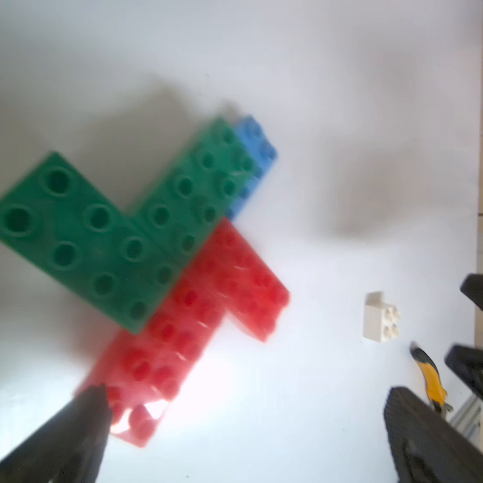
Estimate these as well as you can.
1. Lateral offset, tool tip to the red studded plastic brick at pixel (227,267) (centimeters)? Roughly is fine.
1 centimeter to the left
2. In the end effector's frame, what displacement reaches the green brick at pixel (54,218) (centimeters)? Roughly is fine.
6 centimeters to the left, 5 centimeters up, 2 centimeters forward
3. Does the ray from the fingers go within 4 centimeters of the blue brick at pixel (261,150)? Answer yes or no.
No
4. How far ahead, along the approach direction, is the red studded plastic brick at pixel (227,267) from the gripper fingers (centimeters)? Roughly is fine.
6 centimeters
